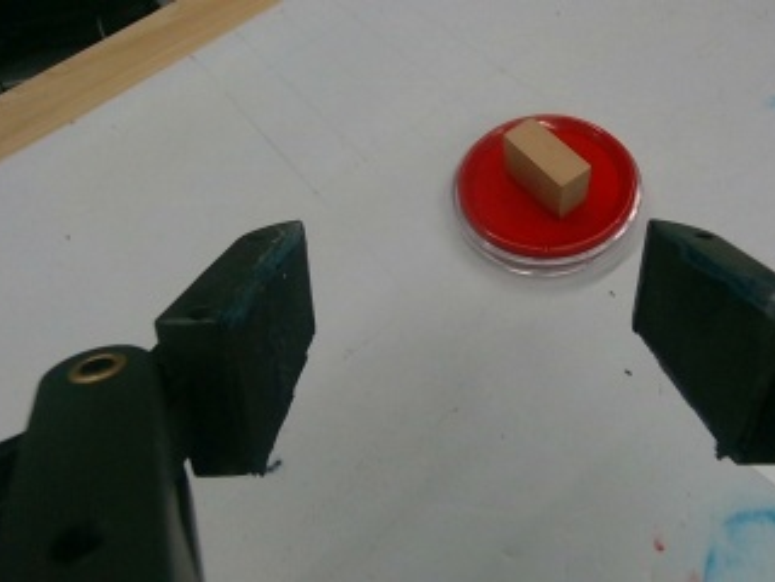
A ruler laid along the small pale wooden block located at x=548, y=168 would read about 40 millimetres.
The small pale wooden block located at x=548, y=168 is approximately 23 millimetres in width.
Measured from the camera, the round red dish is 213 millimetres away.
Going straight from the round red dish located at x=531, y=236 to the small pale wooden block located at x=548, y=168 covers 28 millimetres.
